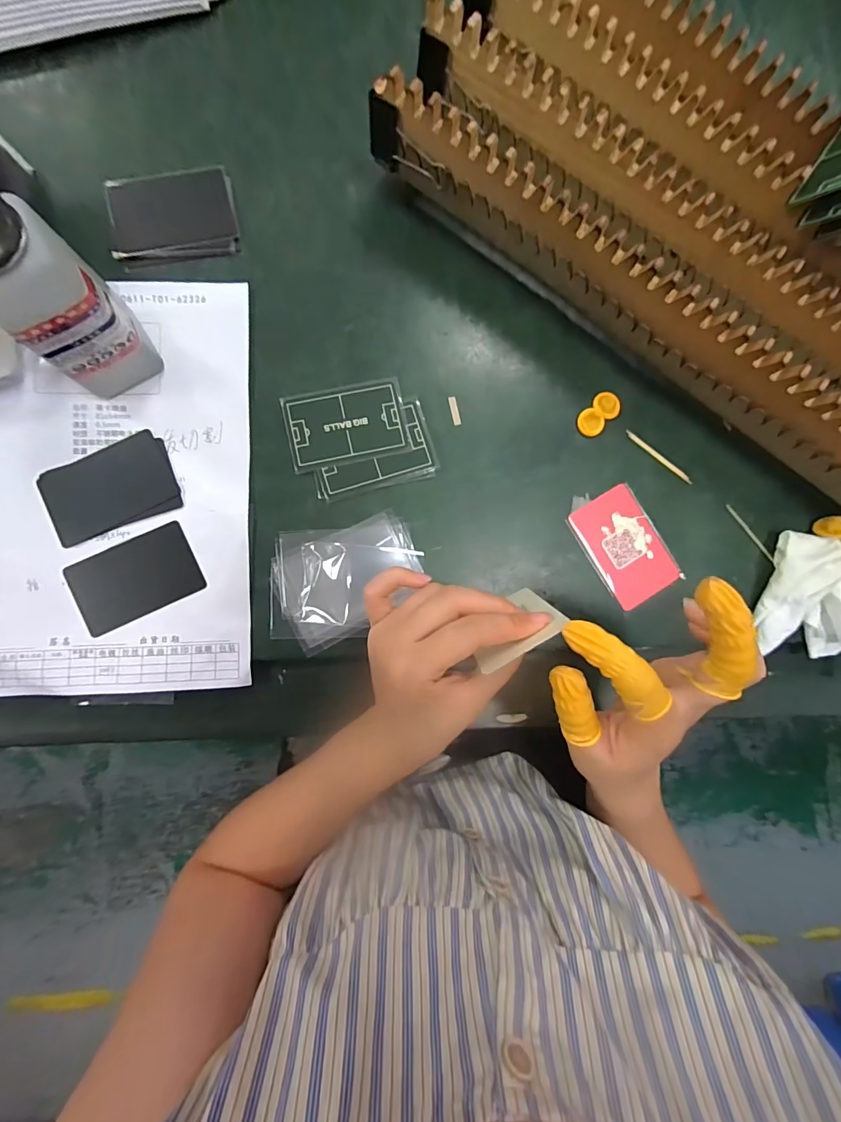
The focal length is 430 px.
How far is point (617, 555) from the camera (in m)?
0.330
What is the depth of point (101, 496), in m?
0.307
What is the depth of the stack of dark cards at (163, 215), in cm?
32.4
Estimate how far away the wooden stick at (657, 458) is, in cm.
33.7
